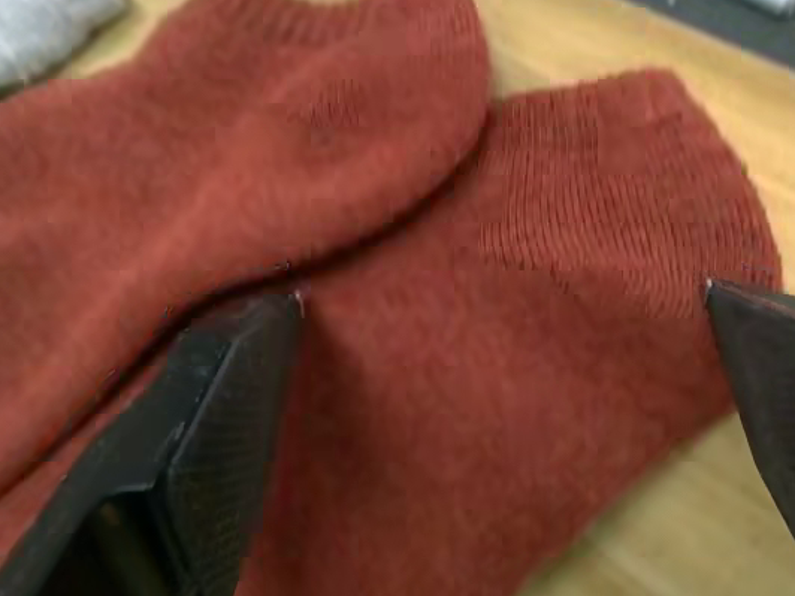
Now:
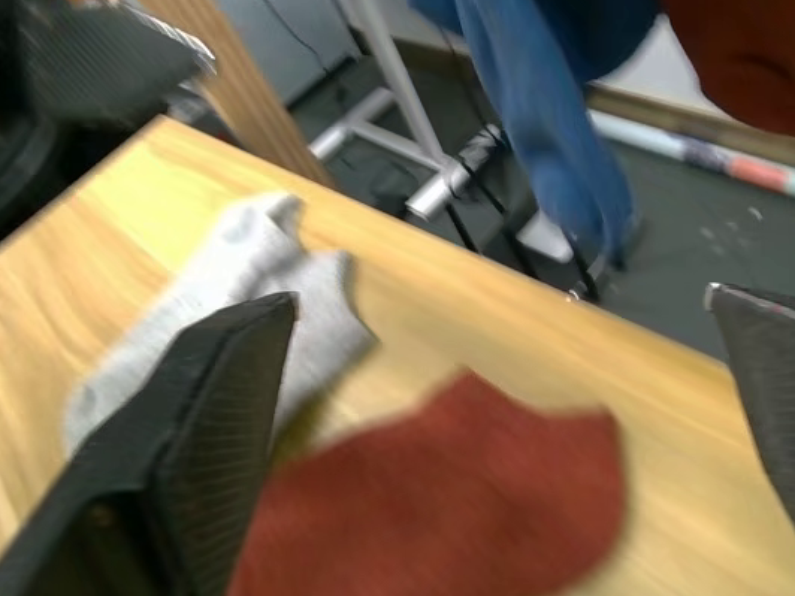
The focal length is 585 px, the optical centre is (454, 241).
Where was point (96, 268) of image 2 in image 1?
out of view
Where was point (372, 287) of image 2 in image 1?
out of view
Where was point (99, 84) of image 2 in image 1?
out of view
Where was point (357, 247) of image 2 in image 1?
out of view
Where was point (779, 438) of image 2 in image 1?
on the gripper
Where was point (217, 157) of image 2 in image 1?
out of view
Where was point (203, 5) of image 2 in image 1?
out of view
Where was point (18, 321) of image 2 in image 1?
out of view
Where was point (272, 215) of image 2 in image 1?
out of view
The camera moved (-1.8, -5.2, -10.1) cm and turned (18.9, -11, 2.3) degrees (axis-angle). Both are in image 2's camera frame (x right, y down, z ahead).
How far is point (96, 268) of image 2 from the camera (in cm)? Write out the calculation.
Same point in image 1: out of view, so can't triangulate
Estimated depth ≈ 42.0 cm
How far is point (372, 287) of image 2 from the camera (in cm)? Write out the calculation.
Same point in image 1: out of view, so can't triangulate
Estimated depth ≈ 30.8 cm
